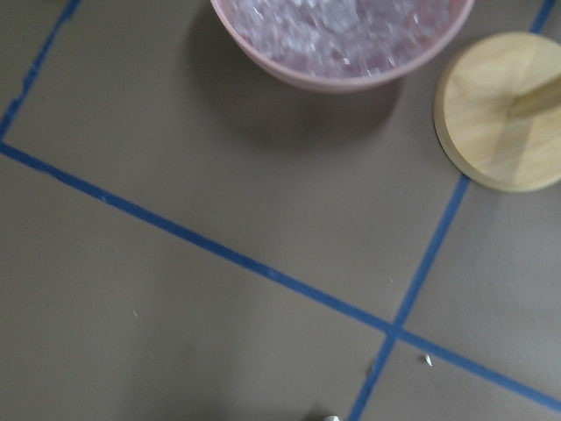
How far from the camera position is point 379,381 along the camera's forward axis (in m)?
0.36

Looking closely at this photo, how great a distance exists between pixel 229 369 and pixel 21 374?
0.18m

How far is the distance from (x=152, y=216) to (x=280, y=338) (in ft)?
0.52

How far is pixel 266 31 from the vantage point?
13.20 inches

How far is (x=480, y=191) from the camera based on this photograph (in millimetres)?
376

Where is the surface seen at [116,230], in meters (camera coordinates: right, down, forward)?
(-0.148, 0.019, 0.362)

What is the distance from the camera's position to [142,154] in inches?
14.43

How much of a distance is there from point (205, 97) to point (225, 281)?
168 mm

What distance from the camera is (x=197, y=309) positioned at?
361 mm

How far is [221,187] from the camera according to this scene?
1.206 ft

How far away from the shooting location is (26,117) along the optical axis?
36.5cm

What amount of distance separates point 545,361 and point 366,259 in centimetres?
18.9

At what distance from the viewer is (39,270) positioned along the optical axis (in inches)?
14.08

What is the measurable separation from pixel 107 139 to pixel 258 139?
0.14 metres

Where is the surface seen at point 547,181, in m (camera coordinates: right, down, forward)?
(0.243, -0.026, 0.370)

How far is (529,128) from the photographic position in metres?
0.37

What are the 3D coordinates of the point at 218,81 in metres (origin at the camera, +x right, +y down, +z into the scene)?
(-0.058, -0.118, 0.373)

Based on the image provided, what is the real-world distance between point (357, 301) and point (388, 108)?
18.0 centimetres

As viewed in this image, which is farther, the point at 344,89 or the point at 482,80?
the point at 482,80
